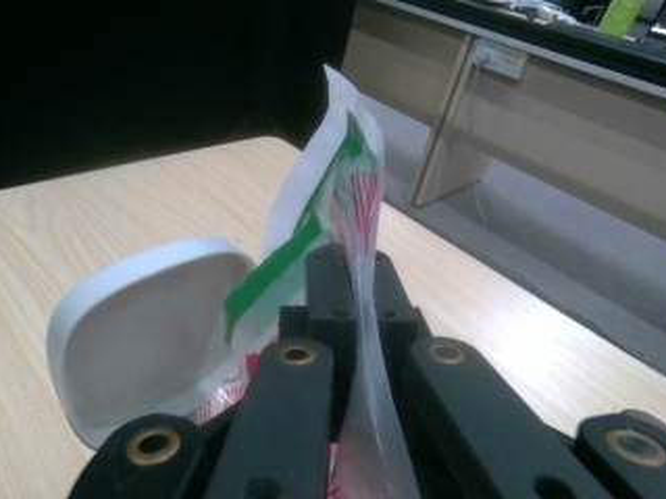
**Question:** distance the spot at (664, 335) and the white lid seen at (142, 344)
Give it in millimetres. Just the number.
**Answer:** 1898

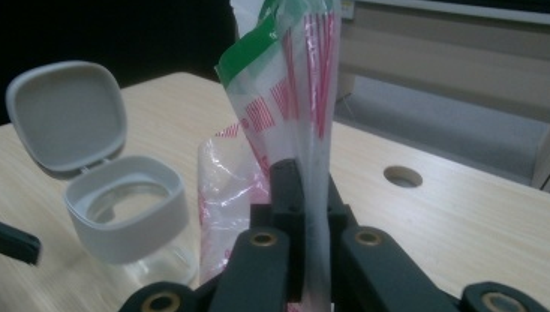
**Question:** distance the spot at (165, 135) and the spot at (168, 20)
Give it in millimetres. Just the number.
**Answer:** 757

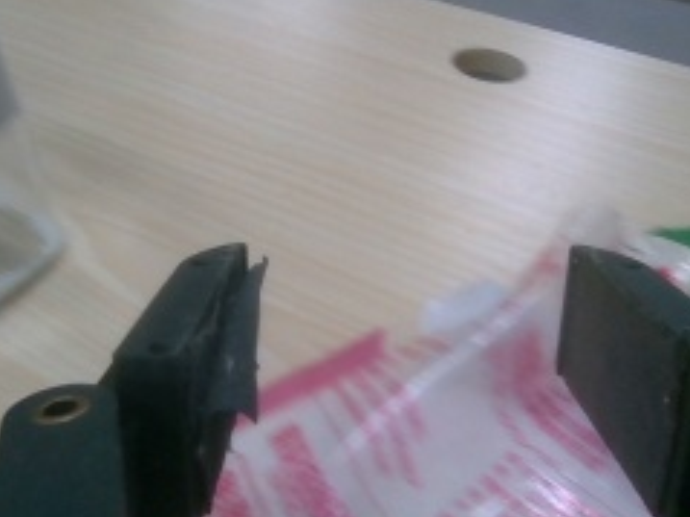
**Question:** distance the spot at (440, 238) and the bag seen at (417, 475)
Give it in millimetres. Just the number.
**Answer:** 160

